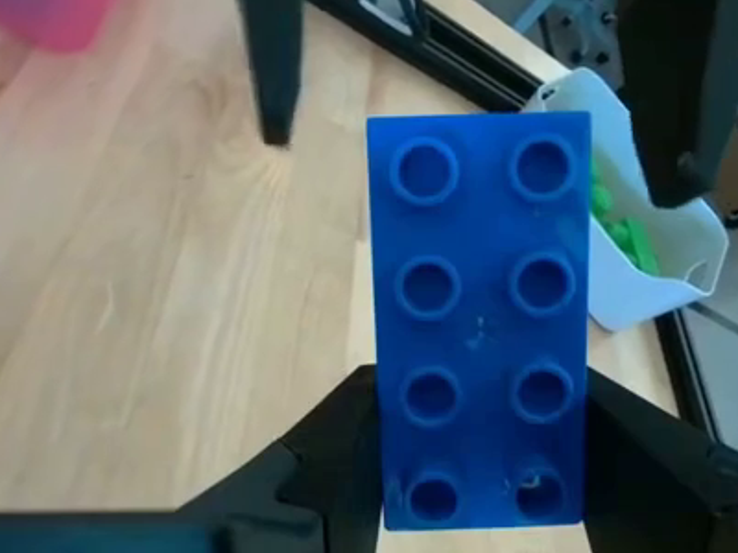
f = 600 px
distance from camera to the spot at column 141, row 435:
23.8 centimetres.
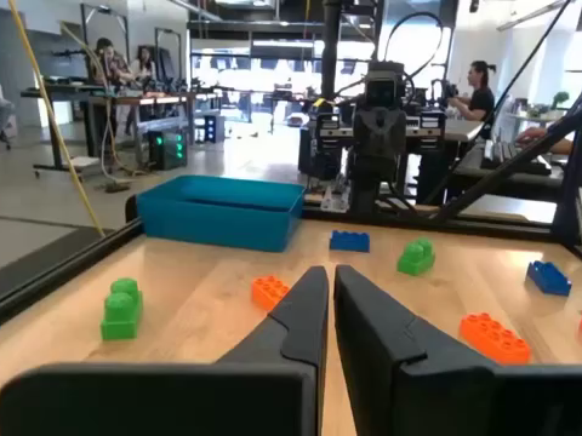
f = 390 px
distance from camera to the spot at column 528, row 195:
92.9 centimetres.
